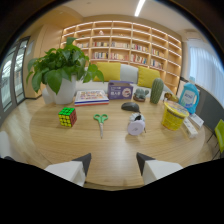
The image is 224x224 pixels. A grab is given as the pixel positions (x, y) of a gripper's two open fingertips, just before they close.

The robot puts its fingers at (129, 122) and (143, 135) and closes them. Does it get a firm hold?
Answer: Yes

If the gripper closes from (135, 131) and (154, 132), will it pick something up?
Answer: No

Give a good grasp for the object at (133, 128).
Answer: [[122, 127], [148, 129]]

